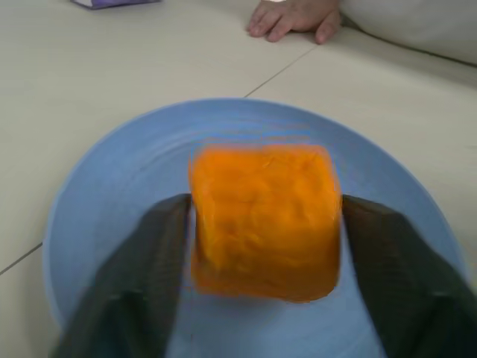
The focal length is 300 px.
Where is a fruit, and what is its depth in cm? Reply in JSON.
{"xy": [264, 217], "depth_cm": 8.9}
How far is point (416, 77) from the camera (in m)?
0.392
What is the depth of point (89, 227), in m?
0.145
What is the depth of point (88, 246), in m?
0.138
